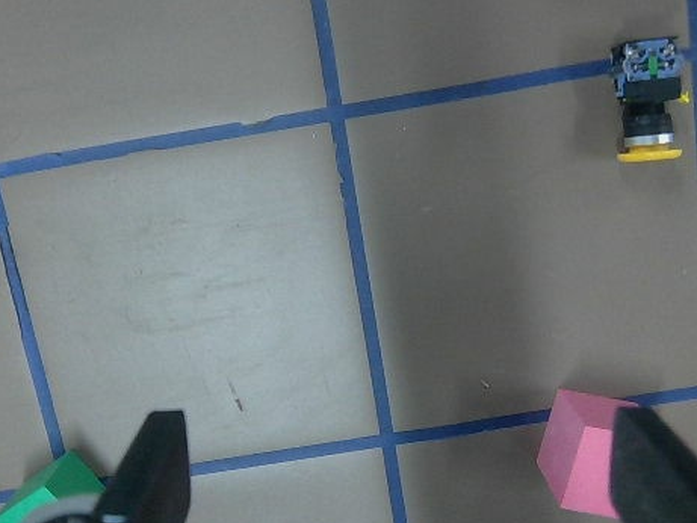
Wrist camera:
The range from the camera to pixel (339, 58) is 17.8 inches.
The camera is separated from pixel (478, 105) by 18.1 inches.
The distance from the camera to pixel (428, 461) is 20.4 inches.
